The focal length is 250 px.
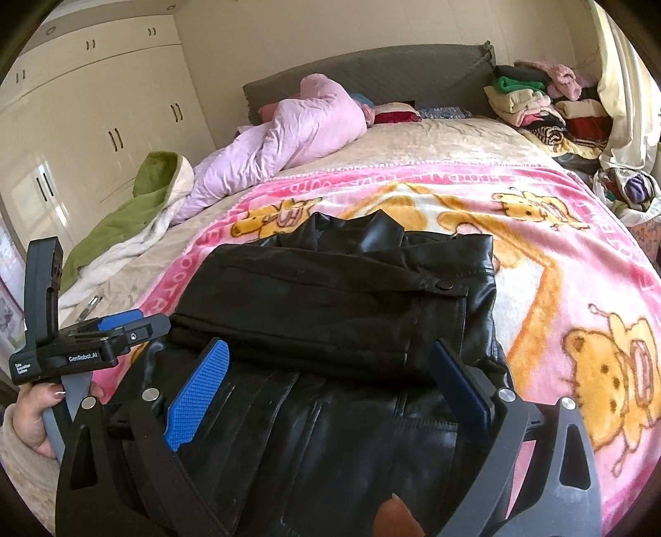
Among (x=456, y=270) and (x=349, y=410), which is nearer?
(x=349, y=410)

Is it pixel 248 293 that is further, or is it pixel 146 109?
pixel 146 109

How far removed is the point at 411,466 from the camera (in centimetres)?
14.3

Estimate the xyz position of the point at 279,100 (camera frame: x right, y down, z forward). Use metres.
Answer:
(-0.424, -1.454, 1.785)

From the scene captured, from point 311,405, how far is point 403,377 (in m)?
0.085

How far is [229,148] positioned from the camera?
2.887 ft

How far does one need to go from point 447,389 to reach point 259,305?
249 mm

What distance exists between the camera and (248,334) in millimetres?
261

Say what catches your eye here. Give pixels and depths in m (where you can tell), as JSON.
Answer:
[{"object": "jacket", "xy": [330, 298], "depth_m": 0.290}, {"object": "curtain", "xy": [628, 95]}, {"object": "grey headboard", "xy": [372, 74], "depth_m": 1.461}]

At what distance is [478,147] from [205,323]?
1.014 metres

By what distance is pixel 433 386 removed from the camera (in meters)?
0.196

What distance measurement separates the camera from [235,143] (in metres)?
0.900

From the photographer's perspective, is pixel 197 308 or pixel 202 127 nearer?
pixel 197 308

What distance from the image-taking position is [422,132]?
3.442ft

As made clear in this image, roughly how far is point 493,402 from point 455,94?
201.8 cm

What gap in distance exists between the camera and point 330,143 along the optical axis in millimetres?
973

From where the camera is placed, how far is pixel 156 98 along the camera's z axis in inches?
62.69

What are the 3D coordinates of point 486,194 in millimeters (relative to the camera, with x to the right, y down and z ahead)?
(339, -165, 449)
